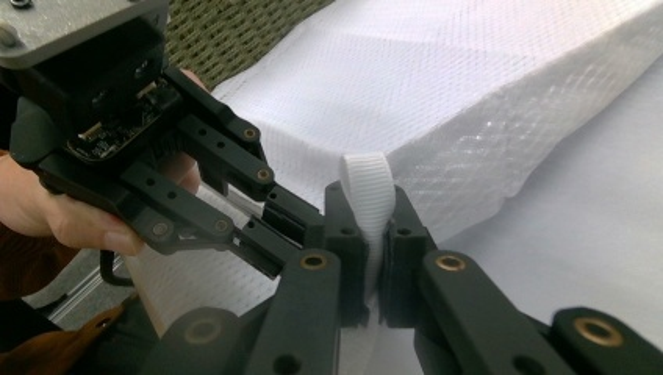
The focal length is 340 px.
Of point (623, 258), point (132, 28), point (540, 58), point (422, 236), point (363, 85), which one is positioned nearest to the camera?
point (422, 236)

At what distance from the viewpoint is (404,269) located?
81 mm

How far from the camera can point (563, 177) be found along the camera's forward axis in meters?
0.181

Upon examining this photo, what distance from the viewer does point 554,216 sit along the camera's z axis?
17.1 cm

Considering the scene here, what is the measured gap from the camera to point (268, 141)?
28.4 cm

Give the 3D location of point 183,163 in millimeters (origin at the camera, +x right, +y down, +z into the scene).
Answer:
(-74, -12, 170)

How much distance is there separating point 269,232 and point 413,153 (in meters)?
0.073

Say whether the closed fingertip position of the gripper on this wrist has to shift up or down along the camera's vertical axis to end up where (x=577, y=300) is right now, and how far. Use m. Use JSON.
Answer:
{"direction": "down", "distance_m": 0.041}

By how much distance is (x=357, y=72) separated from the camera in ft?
1.018

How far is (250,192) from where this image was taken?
15.4cm

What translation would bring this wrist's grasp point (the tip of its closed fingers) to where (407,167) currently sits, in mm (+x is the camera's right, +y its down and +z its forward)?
(26, -17, 41)

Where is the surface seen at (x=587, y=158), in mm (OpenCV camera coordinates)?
(139, -16, 182)

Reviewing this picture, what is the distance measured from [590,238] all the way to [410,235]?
0.132 m

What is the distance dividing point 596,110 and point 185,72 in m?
0.226

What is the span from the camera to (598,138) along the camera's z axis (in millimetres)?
187

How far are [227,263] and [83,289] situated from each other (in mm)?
1380

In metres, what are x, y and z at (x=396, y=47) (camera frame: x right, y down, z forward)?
(0.062, -0.131, 0.315)

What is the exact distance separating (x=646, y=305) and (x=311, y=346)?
161 millimetres

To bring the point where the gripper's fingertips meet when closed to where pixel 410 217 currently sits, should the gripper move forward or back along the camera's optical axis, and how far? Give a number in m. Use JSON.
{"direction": "back", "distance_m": 0.024}

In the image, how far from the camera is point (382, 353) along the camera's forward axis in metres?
0.165

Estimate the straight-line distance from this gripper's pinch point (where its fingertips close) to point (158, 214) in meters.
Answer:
0.078

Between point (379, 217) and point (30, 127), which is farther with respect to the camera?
point (30, 127)

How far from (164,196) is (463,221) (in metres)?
0.136

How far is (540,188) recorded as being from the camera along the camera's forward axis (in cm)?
18.3

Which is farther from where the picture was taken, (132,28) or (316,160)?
(316,160)

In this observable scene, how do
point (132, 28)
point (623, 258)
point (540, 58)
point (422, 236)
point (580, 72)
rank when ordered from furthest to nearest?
1. point (540, 58)
2. point (580, 72)
3. point (623, 258)
4. point (132, 28)
5. point (422, 236)

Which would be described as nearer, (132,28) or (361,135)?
(132,28)
